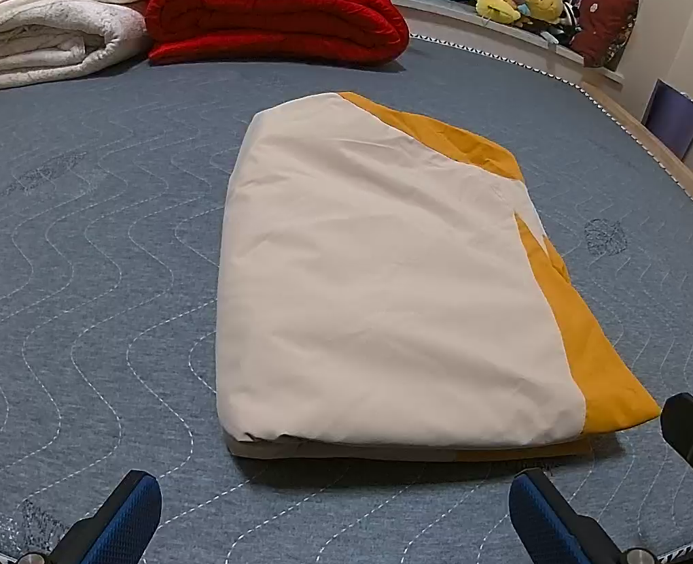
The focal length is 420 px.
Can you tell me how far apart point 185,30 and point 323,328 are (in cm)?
86.8

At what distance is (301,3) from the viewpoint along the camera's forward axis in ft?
2.41

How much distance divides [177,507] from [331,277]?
6.77 inches

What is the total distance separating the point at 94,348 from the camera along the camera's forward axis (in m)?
0.28

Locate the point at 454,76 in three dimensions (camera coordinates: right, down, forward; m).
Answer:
(0.277, -0.542, 0.973)

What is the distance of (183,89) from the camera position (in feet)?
2.25

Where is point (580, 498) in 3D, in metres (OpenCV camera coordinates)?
(0.179, 0.154, 0.247)

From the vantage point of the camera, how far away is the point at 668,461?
10.88 inches

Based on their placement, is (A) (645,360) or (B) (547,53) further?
(B) (547,53)

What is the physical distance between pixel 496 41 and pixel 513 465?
4.760ft

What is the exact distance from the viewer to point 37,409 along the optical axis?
23.1cm

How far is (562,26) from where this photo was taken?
1228 mm

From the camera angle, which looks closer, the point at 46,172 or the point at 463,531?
the point at 463,531

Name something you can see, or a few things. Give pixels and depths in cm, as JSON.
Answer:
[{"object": "red blanket", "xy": [270, 15], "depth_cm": 76.0}, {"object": "folded cream-and-orange cloth", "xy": [393, 308], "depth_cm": 25.1}]

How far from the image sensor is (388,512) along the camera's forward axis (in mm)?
228

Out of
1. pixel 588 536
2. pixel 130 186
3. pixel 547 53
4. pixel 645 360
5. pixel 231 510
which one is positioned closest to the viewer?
pixel 588 536

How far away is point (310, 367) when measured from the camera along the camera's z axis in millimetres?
213

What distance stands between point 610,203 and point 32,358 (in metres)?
0.82
